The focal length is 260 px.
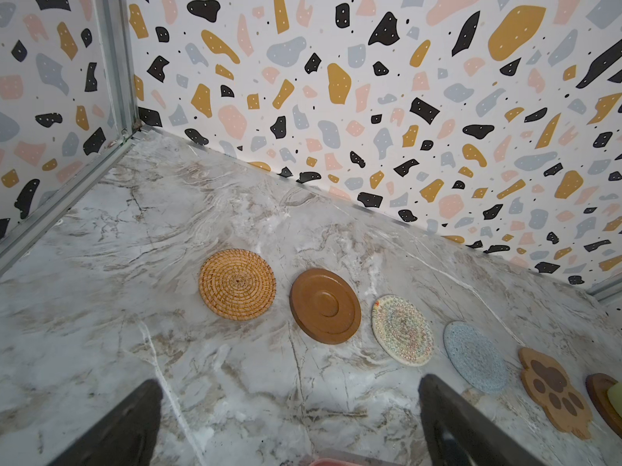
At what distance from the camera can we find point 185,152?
1.603 feet

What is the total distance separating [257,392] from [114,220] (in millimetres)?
291

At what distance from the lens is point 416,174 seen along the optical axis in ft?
1.90

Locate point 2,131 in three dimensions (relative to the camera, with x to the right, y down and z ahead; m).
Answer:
(-0.376, -0.116, 0.290)

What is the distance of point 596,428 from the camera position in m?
0.44

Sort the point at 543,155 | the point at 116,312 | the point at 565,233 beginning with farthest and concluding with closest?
the point at 565,233, the point at 543,155, the point at 116,312

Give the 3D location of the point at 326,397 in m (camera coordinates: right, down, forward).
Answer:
(0.018, 0.186, 0.309)

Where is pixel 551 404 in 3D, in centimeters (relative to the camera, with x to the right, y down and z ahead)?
(37.3, 25.1, 43.1)

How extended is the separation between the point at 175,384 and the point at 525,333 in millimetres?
610

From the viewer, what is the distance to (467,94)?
1.569 ft

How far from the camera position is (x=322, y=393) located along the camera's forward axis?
310mm

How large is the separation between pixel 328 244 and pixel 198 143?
342 mm

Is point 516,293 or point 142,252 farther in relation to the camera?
point 516,293

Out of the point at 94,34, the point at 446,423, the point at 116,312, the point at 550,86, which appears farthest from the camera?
the point at 550,86

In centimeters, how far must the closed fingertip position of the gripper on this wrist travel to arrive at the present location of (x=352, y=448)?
26.4

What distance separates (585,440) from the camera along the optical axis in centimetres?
42.0

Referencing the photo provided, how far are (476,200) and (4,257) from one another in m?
0.80

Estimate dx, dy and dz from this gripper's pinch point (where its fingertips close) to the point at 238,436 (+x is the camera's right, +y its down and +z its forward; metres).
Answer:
(-0.065, 0.139, 0.160)

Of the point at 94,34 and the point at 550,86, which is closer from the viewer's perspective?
the point at 94,34

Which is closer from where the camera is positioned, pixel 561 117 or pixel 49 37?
pixel 49 37

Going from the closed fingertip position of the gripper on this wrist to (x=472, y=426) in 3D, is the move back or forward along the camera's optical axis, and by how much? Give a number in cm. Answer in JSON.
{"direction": "back", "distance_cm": 2.1}

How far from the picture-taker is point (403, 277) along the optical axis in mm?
498

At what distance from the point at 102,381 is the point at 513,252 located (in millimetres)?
855

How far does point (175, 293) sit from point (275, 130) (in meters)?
0.35

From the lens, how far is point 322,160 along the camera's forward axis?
0.56 m

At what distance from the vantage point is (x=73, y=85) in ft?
1.23

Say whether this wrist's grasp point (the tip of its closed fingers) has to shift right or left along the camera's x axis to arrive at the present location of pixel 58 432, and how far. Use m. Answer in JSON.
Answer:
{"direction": "left", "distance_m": 0.212}
